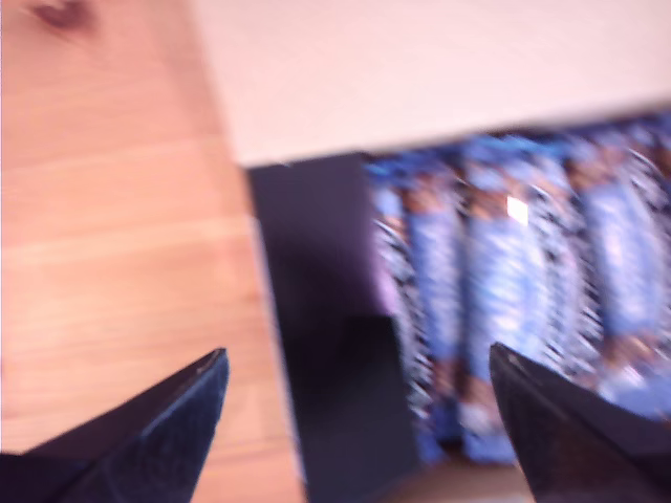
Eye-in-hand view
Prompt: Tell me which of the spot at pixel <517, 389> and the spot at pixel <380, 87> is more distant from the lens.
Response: The spot at pixel <380, 87>.

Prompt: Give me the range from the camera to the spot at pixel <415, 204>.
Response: About 20.9 centimetres.

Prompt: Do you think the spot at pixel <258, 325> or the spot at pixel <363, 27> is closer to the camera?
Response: The spot at pixel <363, 27>.

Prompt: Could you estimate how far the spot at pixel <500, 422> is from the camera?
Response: About 20.5 centimetres.

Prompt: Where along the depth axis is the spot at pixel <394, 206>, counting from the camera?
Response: About 20.7 centimetres.

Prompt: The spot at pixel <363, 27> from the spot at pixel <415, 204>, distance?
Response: About 7.6 centimetres.

